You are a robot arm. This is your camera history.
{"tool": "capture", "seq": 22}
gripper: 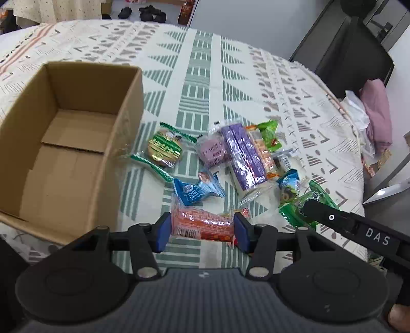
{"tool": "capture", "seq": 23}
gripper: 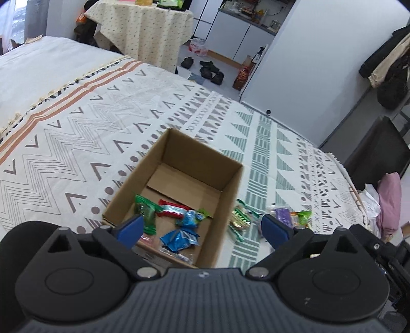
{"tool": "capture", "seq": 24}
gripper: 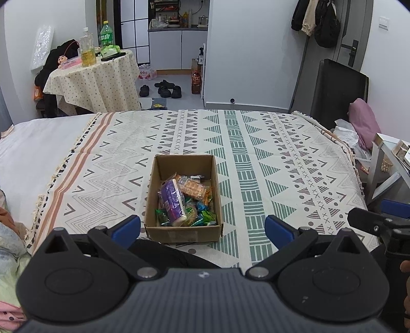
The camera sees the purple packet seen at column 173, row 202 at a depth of 409 mm.
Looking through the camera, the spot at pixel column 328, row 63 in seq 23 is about 1103 mm away.
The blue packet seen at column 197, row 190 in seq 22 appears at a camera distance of 221 mm.
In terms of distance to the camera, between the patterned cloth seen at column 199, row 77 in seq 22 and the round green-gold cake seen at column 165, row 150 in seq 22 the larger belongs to the patterned cloth.
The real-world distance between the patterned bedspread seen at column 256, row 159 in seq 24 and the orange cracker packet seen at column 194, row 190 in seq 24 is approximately 283 mm.
